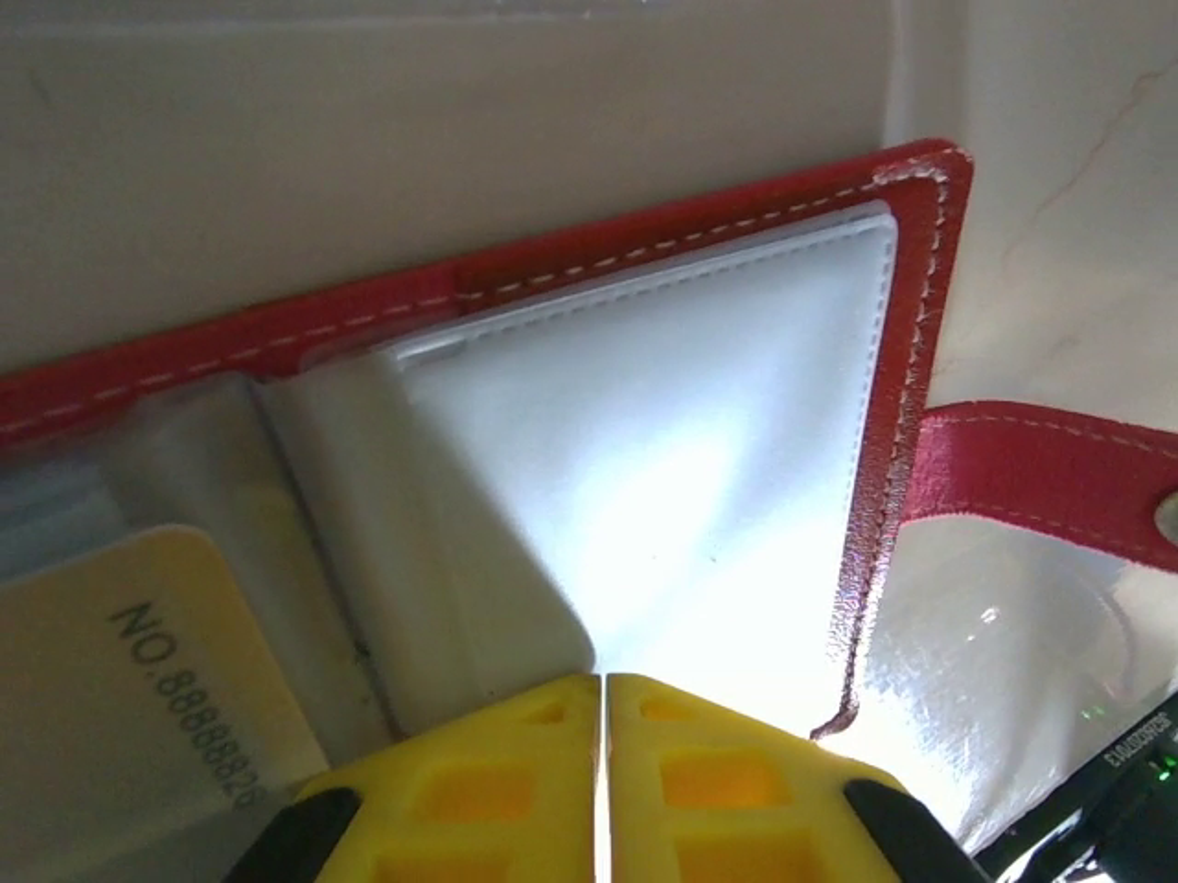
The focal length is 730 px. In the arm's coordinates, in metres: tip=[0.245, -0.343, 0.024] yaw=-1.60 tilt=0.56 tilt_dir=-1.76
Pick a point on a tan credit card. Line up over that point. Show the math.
Tan credit card: pixel (157, 672)
Going straight down, the gripper lands at: (581, 682)
Gap right in the image ≈ -0.042 m
Gap up in the image ≈ 0.035 m
Image right, in the arm's axes = (cos(yaw), sin(yaw)) = (cos(-1.60), sin(-1.60)) = (-0.029, -1.000)
Image up, in the arm's axes = (-sin(yaw), cos(yaw)) = (1.000, -0.029)
Move = gap right × image right + gap up × image up = -0.042 × (-0.029, -1.000) + 0.035 × (1.000, -0.029) = (0.036, 0.041) m
Target = tip + move = (0.245, -0.343) + (0.036, 0.041) = (0.281, -0.302) m
Distance to move = √(0.036² + 0.041²) = 0.055 m
Lined up to begin with (within 0.02 m)? 0.055 ≥ 0.02, so no
